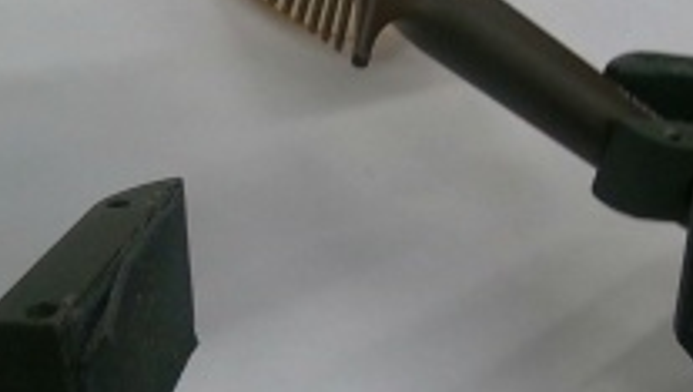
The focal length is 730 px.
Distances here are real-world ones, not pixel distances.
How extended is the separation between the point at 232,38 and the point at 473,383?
0.140 metres

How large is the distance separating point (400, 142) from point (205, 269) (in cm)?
9.3

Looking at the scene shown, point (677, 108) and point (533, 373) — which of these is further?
point (533, 373)

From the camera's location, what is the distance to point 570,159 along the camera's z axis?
1.001 feet

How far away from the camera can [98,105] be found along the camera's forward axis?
8.39 inches

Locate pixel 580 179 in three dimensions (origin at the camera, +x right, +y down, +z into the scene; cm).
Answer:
(9.8, -0.7, 30.1)

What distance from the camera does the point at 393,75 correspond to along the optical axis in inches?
11.06

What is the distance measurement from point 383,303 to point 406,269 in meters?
0.016

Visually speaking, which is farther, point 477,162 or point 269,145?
point 477,162

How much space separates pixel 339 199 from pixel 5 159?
99mm

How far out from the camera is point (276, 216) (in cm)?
22.1

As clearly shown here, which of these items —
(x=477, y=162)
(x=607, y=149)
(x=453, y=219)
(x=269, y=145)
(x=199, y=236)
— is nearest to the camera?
(x=607, y=149)

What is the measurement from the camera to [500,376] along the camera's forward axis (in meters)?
0.229

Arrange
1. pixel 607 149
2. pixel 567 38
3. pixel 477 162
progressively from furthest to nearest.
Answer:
1. pixel 567 38
2. pixel 477 162
3. pixel 607 149

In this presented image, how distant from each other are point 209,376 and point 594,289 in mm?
154

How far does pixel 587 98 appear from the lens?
0.522ft

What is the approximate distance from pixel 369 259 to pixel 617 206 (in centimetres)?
8.6

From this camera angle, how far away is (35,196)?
0.623 ft

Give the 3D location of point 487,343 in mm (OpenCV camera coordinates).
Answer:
(46, 48, 234)

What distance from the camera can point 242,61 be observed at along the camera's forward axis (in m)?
0.248

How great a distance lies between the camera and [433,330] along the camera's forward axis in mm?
226

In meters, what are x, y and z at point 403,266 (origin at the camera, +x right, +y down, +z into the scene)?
(0.019, 0.023, 0.234)

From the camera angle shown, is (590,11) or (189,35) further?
(590,11)
